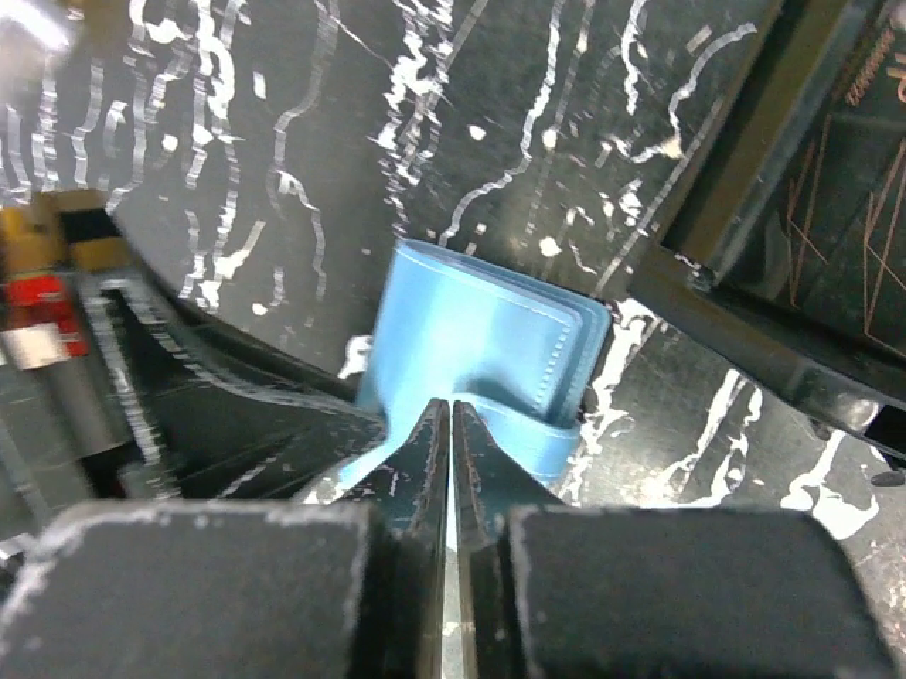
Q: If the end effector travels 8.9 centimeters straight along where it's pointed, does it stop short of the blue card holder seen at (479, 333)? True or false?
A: false
